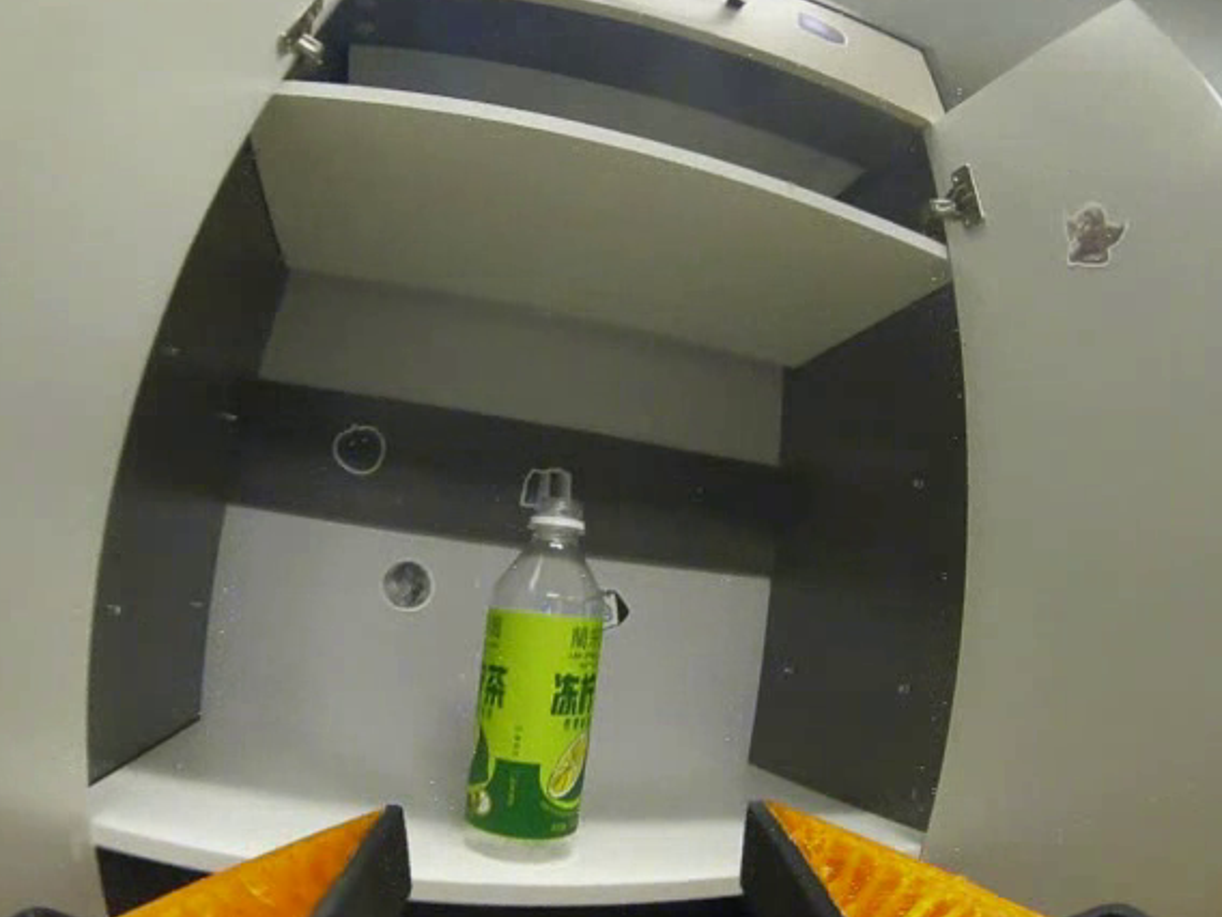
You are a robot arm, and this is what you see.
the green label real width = 5.2 cm
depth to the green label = 31.3 cm
